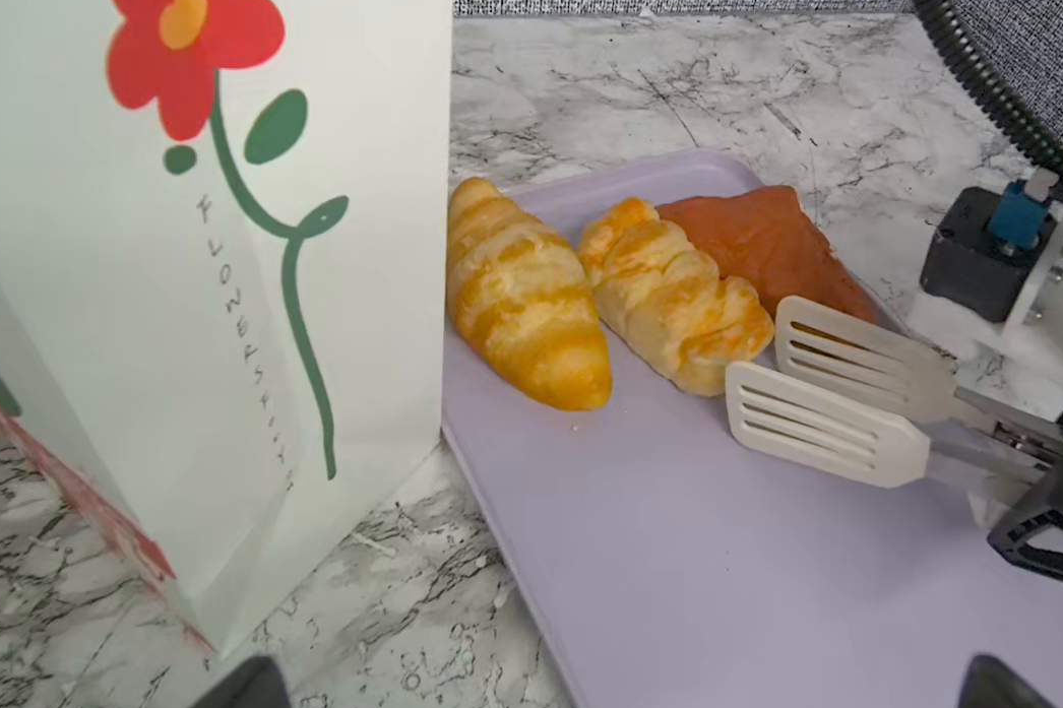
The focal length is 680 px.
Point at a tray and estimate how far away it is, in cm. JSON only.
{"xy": [765, 609], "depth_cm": 29.4}
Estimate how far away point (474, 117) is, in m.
0.459
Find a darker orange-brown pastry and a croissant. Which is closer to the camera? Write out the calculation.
Darker orange-brown pastry: at (759, 233), depth ≈ 37.9 cm
Croissant: at (515, 279), depth ≈ 31.9 cm
Depths: 31.9 < 37.9
Closer to the camera: croissant
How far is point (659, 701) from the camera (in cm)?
26.2
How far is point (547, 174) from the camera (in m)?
0.441
